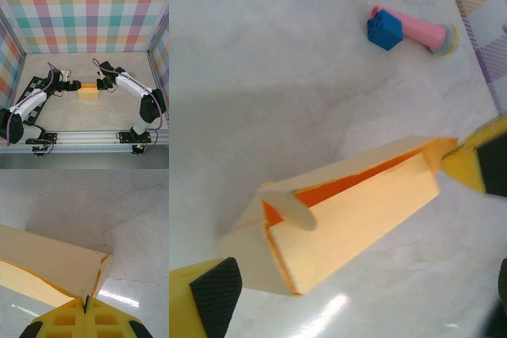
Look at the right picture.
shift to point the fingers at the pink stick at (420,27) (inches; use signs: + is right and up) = [3.3, 3.3]
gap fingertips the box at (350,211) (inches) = 3.2
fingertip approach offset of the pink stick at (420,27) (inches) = 16.3
